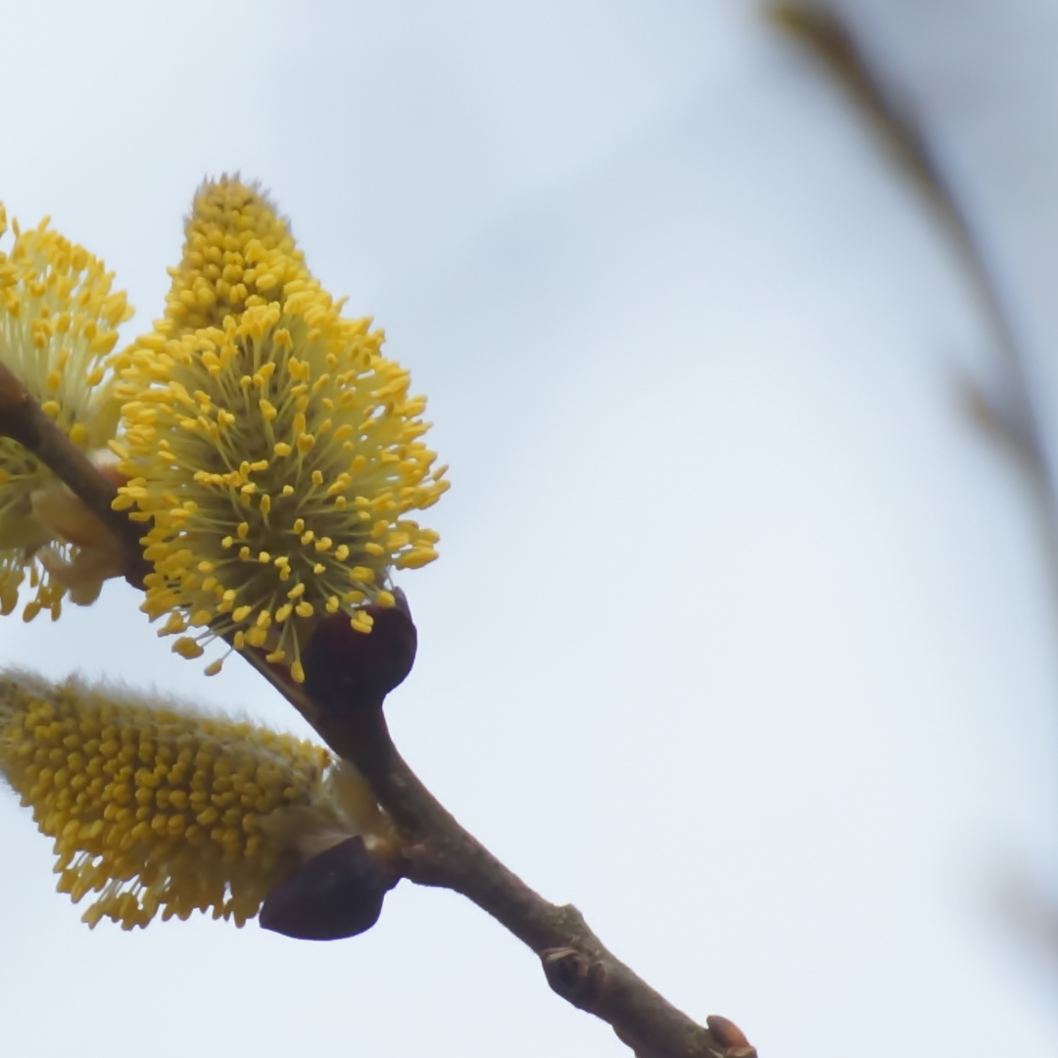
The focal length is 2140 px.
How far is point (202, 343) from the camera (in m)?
0.129
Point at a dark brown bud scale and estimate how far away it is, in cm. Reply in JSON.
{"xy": [330, 894], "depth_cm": 12.7}
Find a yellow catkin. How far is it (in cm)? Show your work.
Position in the image: (267, 446)
Edges: (228, 181), (300, 678)
Size in the image = sqrt((300 - 228)^2 + (678 - 181)^2) = 502 px
Physical size: about 3.0 cm
Depth = focal length * physical size / size in the image = 2140 * 3.0 / 502 = 12.8 cm
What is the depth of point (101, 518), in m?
0.130
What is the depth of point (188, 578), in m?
0.124
